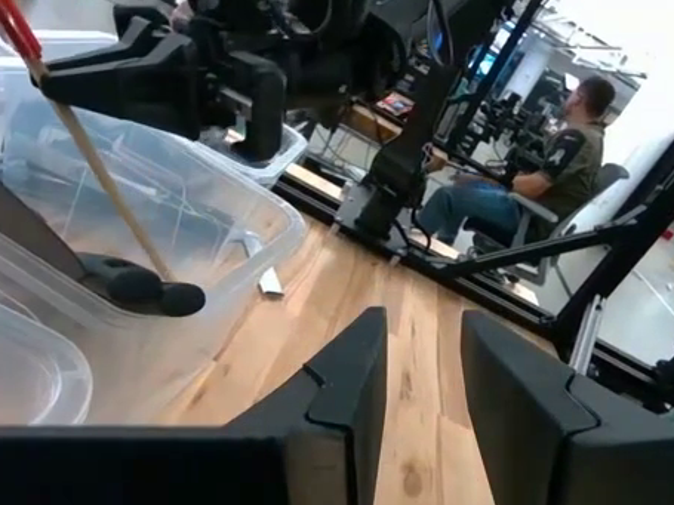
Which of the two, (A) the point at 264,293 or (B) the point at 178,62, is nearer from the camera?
(B) the point at 178,62

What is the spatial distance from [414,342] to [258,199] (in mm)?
313

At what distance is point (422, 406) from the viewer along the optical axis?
1.642 feet

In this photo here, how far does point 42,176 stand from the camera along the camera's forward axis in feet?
1.469

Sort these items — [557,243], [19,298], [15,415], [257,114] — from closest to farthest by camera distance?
[15,415]
[19,298]
[257,114]
[557,243]

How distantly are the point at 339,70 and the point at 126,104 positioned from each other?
0.159 m

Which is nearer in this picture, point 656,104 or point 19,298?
point 19,298

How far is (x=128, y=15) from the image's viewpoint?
0.359 meters

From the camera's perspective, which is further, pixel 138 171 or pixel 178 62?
pixel 138 171

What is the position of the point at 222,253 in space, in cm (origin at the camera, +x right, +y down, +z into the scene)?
(-9.5, 0.1, 41.8)

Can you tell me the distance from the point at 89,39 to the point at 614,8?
5.024 m

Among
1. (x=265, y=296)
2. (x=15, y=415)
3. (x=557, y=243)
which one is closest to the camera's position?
(x=15, y=415)

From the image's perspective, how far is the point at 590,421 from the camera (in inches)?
2.25

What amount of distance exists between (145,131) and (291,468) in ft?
1.338

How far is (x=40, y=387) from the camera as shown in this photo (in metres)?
0.189

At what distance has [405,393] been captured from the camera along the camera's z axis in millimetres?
507

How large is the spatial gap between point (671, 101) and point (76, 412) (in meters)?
5.627

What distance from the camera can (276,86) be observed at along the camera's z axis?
269mm

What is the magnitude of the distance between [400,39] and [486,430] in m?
0.361

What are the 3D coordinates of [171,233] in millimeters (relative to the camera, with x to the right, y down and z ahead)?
(-143, -17, 434)

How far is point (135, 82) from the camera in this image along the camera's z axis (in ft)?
0.933

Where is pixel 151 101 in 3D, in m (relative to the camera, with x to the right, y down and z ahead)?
(-0.108, -0.089, 0.294)

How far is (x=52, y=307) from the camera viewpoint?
224 mm
